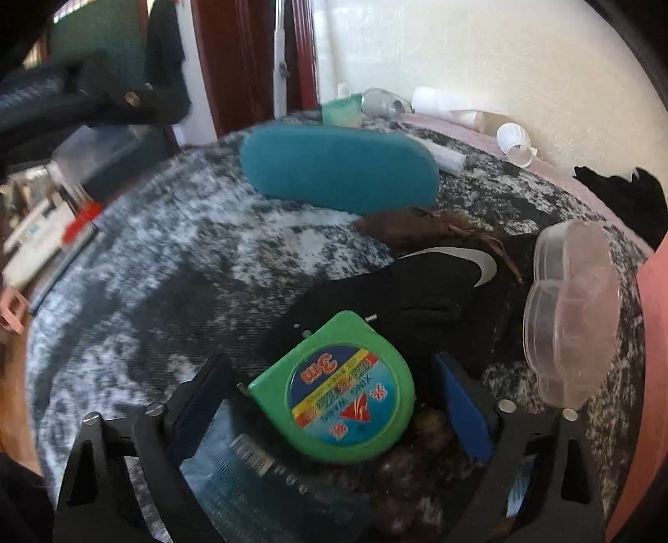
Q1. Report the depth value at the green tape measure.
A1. ~83 mm

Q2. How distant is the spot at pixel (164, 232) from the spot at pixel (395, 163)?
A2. ~197 mm

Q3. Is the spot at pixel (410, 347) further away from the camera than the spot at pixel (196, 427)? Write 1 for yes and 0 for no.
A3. 1

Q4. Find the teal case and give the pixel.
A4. (338, 171)

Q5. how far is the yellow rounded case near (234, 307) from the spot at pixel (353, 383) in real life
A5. Yellow rounded case not visible

